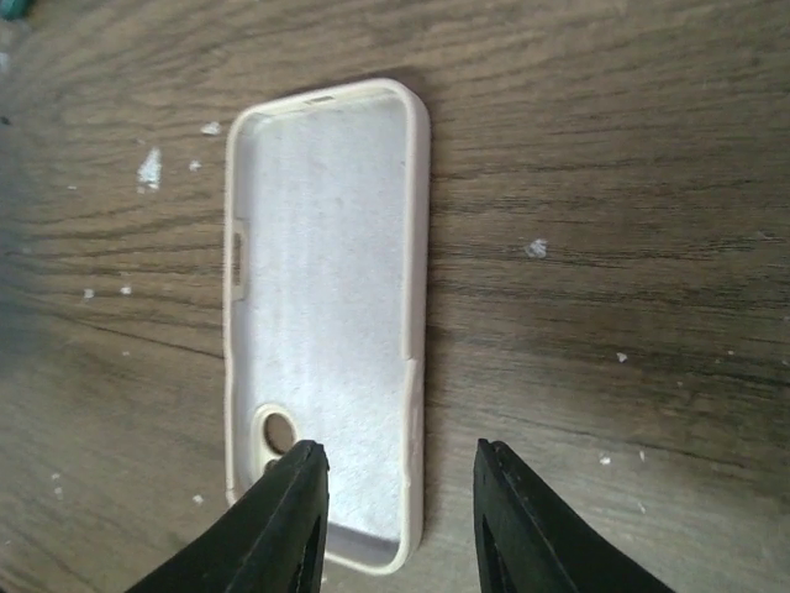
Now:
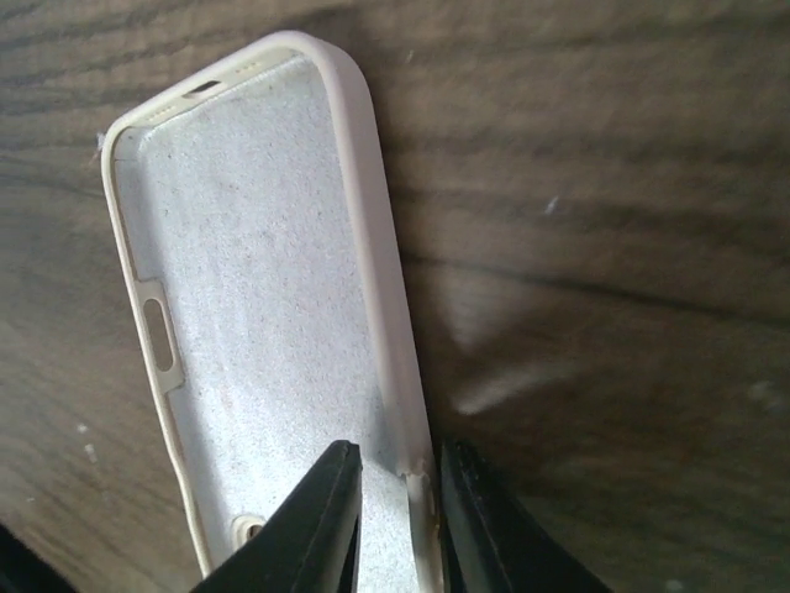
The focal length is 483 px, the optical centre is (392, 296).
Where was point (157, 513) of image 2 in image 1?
[99, 530]
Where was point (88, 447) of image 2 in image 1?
[58, 490]
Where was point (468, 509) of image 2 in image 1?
on the gripper
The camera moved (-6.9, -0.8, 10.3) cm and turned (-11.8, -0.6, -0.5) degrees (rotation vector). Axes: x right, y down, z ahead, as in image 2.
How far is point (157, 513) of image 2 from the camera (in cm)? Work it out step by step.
Same point in image 1: (99, 530)
Lens distortion: small
Corrected for the turn = (99, 530) rotated by (11.8, 0.6, 0.5) degrees = (125, 414)
Shift in y = 414 - 513 = -99 px
Pixels from centre = 414 - 296 = 118 px
Depth = (focal length × move down - pixels from centre × move ahead) / shift = (483 × (-0.8) - 118 × 10.3) / (-99) = (-386.4 - 1215.4) / (-99) = -1601.8 / (-99) = 16.2 cm
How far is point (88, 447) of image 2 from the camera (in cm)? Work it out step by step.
Same point in image 1: (58, 490)
Lens distortion: small
Corrected for the turn = (58, 490) rotated by (11.8, 0.6, 0.5) degrees = (83, 378)
Shift in y = 378 - 447 = -69 px
Pixels from centre = 378 - 296 = 82 px
Depth = (focal length × move down - pixels from centre × move ahead) / shift = (483 × (-0.8) - 82 × 10.3) / (-69) = (-386.4 - 844.6) / (-69) = -1231 / (-69) = 17.8 cm
